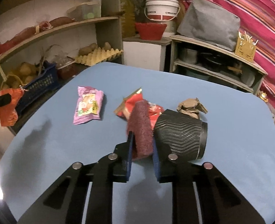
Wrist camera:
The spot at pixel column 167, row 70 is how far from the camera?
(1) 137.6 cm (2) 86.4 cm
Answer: 2
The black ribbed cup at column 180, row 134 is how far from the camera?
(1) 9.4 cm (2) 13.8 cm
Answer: 2
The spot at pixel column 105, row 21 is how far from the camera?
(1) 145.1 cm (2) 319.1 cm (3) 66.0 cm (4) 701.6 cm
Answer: 3
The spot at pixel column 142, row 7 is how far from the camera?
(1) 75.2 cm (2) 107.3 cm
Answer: 1
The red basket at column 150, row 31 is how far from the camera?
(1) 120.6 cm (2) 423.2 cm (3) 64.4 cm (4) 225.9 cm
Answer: 3
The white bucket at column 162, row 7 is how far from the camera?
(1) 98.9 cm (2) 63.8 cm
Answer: 2
